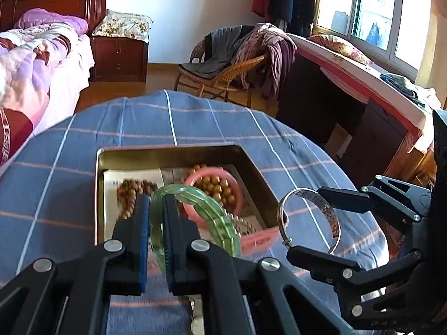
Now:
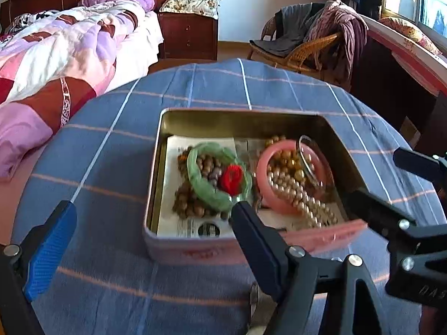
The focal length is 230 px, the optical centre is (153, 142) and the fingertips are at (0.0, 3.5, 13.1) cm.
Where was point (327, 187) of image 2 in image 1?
[243, 203]
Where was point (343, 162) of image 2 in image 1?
[257, 182]
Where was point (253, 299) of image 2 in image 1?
[191, 297]
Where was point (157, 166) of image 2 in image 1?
[98, 199]
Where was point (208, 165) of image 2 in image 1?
[141, 194]
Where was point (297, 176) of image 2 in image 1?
[215, 197]
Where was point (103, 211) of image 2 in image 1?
[55, 240]
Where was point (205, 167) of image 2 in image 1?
[138, 196]
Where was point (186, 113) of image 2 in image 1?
[118, 151]
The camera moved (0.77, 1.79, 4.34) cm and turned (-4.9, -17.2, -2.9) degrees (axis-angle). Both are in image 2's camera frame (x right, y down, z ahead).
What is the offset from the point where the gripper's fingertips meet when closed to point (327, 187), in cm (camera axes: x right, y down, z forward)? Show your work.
In image 1: (243, 203)
Lens distortion: too large to triangulate
Depth ~ 18.8 cm
Right of the camera ~ 18.4 cm
Down from the camera ~ 4.8 cm
Offset = (right, down, depth) - fingertips = (18.4, 4.8, 18.8) - (0.0, 3.5, 13.1) = (18.4, 1.3, 5.7) cm
Between the fingers? no
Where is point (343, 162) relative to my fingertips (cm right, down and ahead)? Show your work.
In image 1: (257, 182)
Lens distortion: too large to triangulate
Depth ~ 17.2 cm
Right of the camera ~ 19.3 cm
Down from the camera ~ 2.1 cm
Offset = (right, down, depth) - fingertips = (19.3, 2.1, 17.2) - (0.0, 3.5, 13.1) = (19.3, -1.4, 4.1) cm
Between the fingers? no
